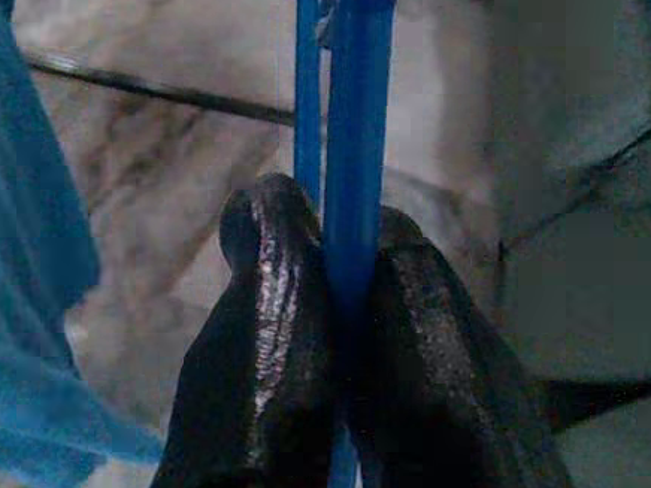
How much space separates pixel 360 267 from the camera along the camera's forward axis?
73 millimetres

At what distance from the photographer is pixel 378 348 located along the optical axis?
69 mm

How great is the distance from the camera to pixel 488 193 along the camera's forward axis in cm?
92.9

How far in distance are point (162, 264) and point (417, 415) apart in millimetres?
771

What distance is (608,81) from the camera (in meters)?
0.557

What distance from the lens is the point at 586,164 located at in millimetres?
595

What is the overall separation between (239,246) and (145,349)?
2.360 feet

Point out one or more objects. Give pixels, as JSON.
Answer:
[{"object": "blue hanger", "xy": [357, 78]}]

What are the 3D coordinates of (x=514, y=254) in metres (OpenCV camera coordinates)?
(0.231, 0.012, 0.775)

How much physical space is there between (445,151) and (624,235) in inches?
15.76

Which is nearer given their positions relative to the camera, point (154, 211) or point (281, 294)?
point (281, 294)

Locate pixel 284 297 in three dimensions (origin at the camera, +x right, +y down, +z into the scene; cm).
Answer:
(-0.5, 0.6, 6.7)

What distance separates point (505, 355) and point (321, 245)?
2.4 centimetres

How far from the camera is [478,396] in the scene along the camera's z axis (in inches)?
2.40

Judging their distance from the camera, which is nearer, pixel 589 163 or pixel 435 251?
pixel 435 251

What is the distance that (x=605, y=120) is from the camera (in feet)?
1.818

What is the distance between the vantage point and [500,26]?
2.602 feet
